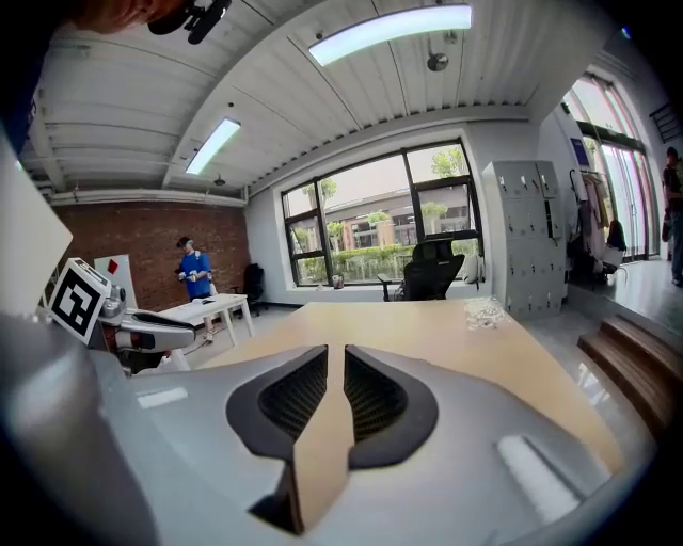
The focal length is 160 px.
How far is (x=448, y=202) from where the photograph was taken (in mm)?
1888

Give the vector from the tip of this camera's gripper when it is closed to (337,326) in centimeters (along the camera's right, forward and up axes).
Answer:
(-0.6, 49.1, -18.5)

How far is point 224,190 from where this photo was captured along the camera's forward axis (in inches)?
108.46

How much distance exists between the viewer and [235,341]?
1598 mm

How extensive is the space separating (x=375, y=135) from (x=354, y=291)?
2241 millimetres

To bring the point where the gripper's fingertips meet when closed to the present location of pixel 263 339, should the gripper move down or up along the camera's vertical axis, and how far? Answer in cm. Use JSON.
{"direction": "down", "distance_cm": 22.8}

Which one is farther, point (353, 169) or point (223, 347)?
point (353, 169)

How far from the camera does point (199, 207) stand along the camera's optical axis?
2.321 metres

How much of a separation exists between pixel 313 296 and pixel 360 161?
2.388m

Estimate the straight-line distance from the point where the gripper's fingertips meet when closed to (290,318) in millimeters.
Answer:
705

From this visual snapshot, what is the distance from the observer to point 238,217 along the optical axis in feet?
10.079

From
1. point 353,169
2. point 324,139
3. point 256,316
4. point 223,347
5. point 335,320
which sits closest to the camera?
point 335,320

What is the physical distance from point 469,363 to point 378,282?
228.8cm

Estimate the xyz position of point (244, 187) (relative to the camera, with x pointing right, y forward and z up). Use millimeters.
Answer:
(-1996, 2843, 1633)

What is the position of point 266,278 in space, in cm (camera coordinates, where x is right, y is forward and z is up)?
(-158.9, 321.5, -28.2)

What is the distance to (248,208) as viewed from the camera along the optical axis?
124.58 inches

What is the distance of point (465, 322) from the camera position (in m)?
0.437

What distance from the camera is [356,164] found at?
7.618 feet

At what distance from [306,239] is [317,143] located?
1656 millimetres

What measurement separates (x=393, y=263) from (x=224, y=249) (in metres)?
3.195

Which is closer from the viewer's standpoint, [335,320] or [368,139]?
[335,320]

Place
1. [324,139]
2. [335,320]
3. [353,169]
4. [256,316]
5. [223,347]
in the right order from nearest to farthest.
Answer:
[335,320]
[223,347]
[324,139]
[353,169]
[256,316]

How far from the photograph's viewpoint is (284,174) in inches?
99.09

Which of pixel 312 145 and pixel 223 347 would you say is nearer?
pixel 223 347

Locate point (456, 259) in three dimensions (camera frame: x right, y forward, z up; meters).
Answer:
(0.785, 0.954, 0.041)

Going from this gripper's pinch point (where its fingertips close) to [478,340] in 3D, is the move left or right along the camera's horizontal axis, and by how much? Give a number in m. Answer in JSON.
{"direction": "right", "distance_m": 0.384}

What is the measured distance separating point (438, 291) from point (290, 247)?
8.926 ft
